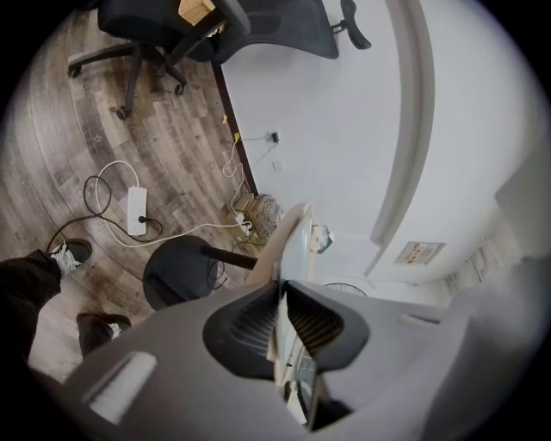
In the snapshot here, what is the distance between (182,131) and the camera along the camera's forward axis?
2.004 feet

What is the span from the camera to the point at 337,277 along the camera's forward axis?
1632 millimetres

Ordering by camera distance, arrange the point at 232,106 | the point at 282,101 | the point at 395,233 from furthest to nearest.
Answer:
the point at 395,233 → the point at 232,106 → the point at 282,101

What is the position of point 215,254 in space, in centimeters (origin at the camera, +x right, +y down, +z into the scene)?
(-40.6, 22.4, 79.2)

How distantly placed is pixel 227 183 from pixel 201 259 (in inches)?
25.38

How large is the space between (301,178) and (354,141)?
0.499m

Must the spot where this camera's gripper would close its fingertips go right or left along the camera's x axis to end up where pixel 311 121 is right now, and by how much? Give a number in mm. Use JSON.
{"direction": "right", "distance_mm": 224}

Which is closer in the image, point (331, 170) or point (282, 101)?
point (282, 101)

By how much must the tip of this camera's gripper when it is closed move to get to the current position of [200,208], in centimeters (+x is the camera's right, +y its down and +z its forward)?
(-54.7, -14.0, 71.6)

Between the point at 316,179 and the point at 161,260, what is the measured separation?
121.1 cm

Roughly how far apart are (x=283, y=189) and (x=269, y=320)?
118.0 cm

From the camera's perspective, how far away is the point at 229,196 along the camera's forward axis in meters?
1.080

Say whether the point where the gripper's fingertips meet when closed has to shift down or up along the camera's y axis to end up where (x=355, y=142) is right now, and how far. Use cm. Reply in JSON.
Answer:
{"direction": "up", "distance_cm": 59.2}

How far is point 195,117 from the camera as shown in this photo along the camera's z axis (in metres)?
0.660

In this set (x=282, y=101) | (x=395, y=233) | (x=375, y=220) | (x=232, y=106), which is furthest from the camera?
(x=375, y=220)

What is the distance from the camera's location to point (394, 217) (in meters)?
0.950

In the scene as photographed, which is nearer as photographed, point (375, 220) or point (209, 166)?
point (209, 166)

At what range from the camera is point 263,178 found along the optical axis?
119.5cm

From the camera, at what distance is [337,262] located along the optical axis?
154.4 cm

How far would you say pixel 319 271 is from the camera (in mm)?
1734

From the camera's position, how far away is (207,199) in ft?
2.857

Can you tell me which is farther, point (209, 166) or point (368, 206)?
point (368, 206)

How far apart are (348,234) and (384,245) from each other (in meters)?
0.407

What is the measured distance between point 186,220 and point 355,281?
6.660 ft

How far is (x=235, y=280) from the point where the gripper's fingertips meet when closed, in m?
1.278

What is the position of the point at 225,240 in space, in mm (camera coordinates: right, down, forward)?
(-450, 178, 1085)

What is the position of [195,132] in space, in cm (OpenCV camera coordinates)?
(-55.2, -59.8, 69.3)
